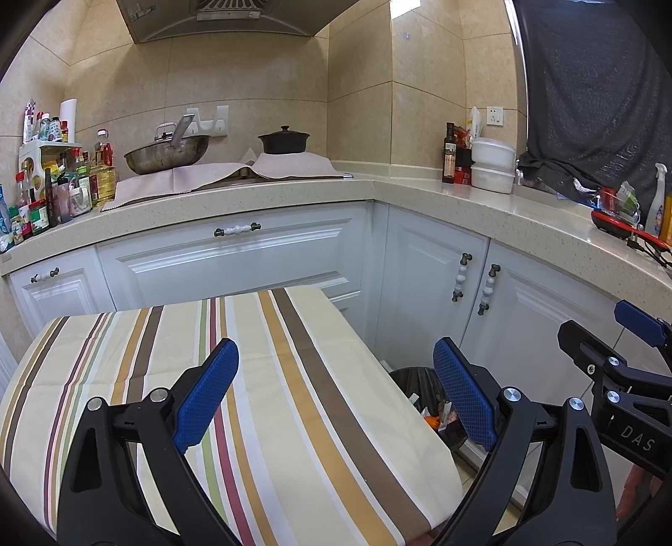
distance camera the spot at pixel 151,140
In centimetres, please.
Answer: The spot at pixel 151,140 sits about 79.4 centimetres away.
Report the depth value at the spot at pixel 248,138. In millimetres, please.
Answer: That's 1017 millimetres.
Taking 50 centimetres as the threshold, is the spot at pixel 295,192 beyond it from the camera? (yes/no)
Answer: Yes
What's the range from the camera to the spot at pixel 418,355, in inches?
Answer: Somewhere near 29.3 inches.
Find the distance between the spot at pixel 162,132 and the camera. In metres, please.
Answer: Maybe 0.632 metres.
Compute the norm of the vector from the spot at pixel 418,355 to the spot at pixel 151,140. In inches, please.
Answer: Around 52.4 inches, point to point.
